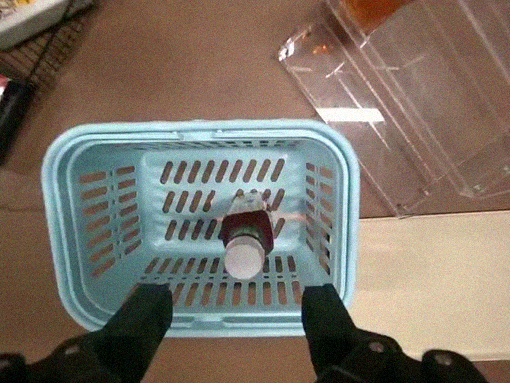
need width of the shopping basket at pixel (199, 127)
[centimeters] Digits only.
32.2
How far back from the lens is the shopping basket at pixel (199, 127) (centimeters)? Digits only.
30.1
